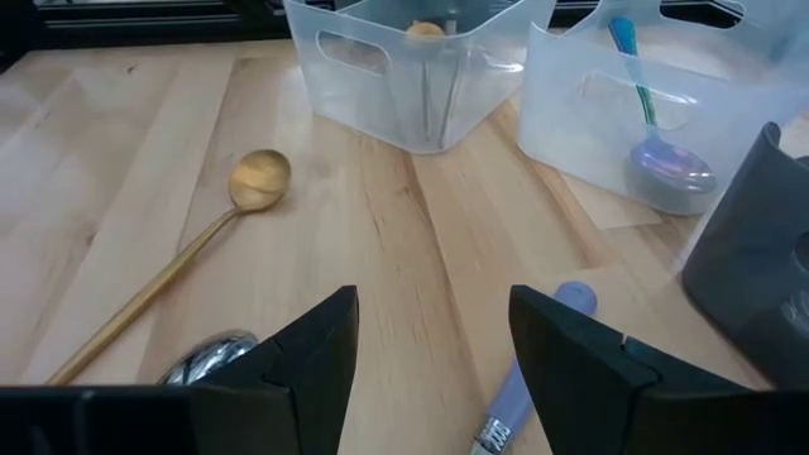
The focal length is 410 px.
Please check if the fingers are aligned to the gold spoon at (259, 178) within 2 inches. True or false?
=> false
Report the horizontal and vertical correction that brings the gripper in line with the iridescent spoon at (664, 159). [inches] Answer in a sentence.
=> To aim the arm at the iridescent spoon at (664, 159), jog it 5.2 inches right and 0.6 inches up.
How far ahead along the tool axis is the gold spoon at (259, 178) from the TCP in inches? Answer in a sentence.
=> The gold spoon at (259, 178) lies ahead of the gripper tips, along the gripper axis, by 5.2 inches.
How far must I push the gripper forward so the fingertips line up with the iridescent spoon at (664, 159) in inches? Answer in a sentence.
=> The axial distance from the jaws to the iridescent spoon at (664, 159) is 4.9 inches.
